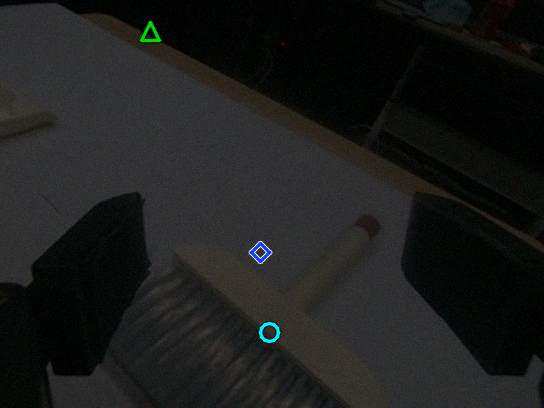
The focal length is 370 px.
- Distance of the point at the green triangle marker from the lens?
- The point at the green triangle marker appears at a camera distance of 1.441 m.
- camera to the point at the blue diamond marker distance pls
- Relative to the camera, the point at the blue diamond marker sits at a depth of 0.302 m.
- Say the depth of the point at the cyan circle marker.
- In this image, the depth of the point at the cyan circle marker is roughly 0.221 m.
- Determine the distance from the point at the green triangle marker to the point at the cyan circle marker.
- The distance of the point at the green triangle marker from the point at the cyan circle marker is about 1.521 m.
